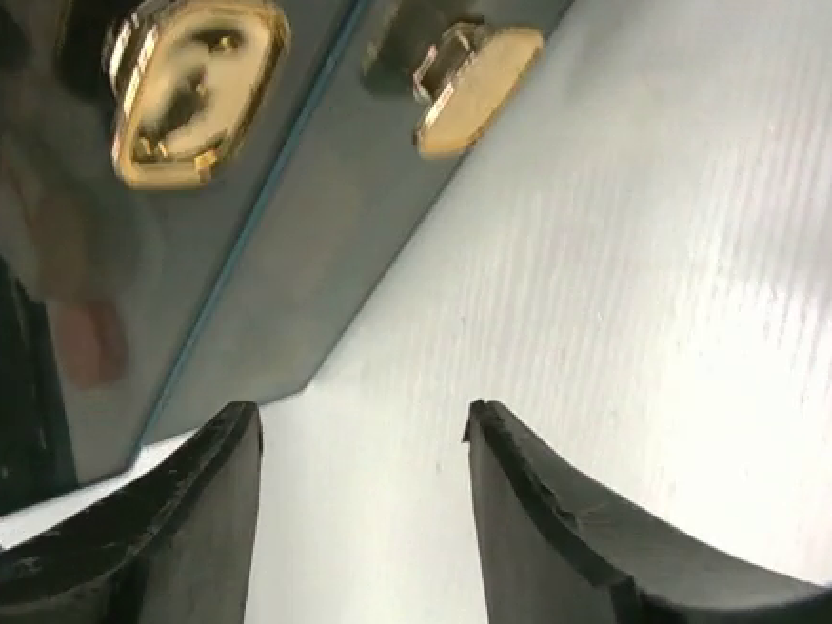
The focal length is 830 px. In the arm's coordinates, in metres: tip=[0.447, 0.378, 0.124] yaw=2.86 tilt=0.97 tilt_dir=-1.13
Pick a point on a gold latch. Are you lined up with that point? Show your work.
Gold latch: at (198, 44)
Where the gripper would land if lowered straight down: (645, 320)
Offset right in the picture ≈ -0.020 m
Offset up in the picture ≈ 0.064 m
Picture right, in the arm's axes = (cos(yaw), sin(yaw)) = (cos(2.86), sin(2.86)) = (-0.961, 0.278)
Picture up, in the arm's axes = (-sin(yaw), cos(yaw)) = (-0.278, -0.961)
Move = offset right * picture right + offset up * picture up = -0.020 * (-0.961, 0.278) + 0.064 * (-0.278, -0.961) = (0.001, -0.067) m
Goal = tip + move = (0.447, 0.378) + (0.001, -0.067) = (0.448, 0.311) m
Length of the move = sqrt(0.001^2 + (-0.067)^2) = 0.067 m
Lined up (within 0.02 m)? 0.067 >= 0.02, so no
